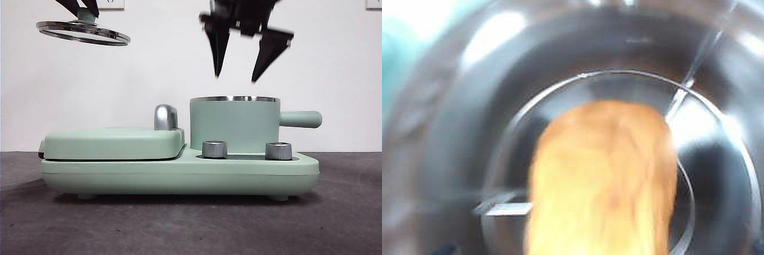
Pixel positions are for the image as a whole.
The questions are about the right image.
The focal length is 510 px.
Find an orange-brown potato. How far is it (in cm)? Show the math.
Location: (599, 236)
Opposite edges: (524, 235), (668, 245)
Size in pixels = √((668 - 524)² + (245 - 235)²) = 144 px
Physical size ≈ 4.8 cm
Depth = focal length × physical size / size in pixels = 510 × 4.8 / 144 = 17.0 cm
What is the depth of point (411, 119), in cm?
15.8
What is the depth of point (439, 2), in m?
0.211
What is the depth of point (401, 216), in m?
0.163
